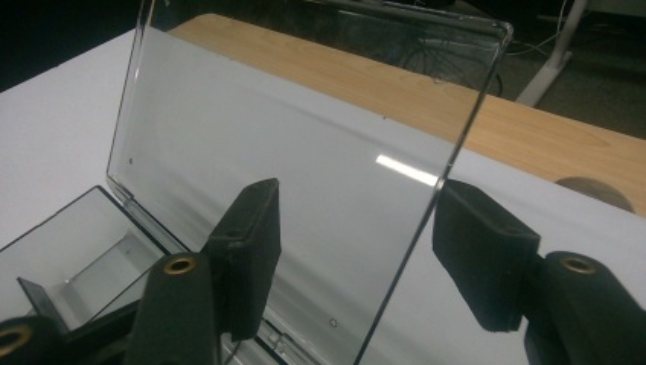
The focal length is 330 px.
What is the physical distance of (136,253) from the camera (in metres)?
0.212

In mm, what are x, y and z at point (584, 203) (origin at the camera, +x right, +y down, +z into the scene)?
(159, 13, 200)

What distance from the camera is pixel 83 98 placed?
35.7 cm

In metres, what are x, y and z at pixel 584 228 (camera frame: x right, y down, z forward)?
(0.151, 0.027, 0.190)

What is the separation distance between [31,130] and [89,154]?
0.312ft

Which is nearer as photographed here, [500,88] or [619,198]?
[619,198]

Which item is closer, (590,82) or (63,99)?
(63,99)

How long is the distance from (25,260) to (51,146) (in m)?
0.171

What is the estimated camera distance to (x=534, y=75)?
4.584 ft

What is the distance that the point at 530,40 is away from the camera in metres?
1.552

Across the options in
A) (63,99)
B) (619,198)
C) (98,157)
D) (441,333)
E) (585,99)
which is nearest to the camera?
(441,333)

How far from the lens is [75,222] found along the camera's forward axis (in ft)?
0.630

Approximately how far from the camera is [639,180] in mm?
229

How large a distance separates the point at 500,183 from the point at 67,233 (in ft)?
0.881

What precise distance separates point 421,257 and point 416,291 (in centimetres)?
2.0

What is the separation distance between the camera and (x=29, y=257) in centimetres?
18.1

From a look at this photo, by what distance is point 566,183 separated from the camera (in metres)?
0.235
